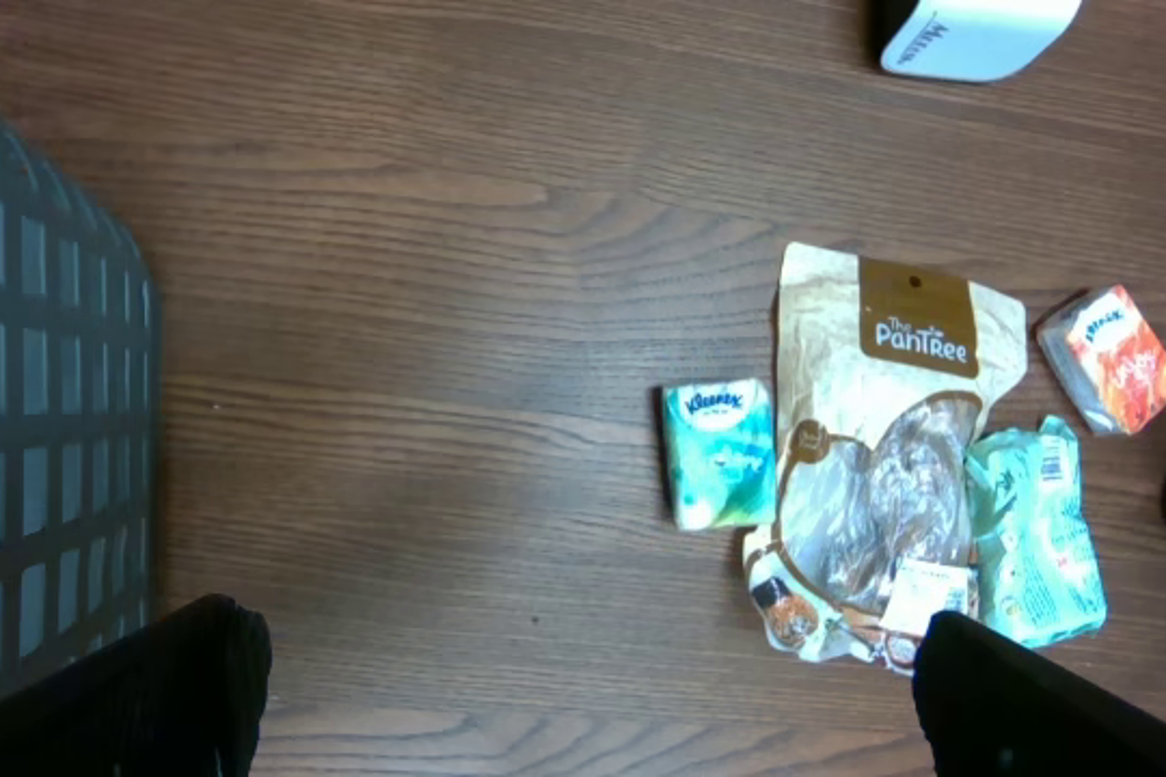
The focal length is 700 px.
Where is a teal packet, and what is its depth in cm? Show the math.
Pixel: (1044, 605)
Opposite edges: (1012, 430), (1049, 643)
Span in pixels = √((1049 − 1012)² + (643 − 430)²) = 216 px
Actual span ≈ 11.8 cm
Depth = focal length × actual span / span in pixels = 700 × 11.8 / 216 = 38.2 cm
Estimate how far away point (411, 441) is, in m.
0.368
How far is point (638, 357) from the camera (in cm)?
38.7
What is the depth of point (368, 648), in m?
0.362
